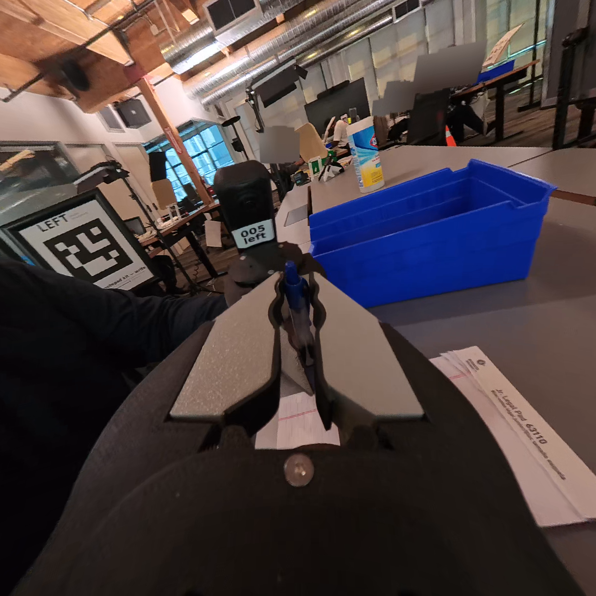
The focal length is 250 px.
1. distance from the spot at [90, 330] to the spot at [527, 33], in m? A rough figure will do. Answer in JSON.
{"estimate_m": 7.4}
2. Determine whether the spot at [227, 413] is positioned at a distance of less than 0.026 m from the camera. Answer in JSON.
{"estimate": false}
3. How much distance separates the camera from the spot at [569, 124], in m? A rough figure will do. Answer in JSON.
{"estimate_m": 2.9}
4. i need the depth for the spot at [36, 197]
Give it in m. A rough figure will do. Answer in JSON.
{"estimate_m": 3.4}
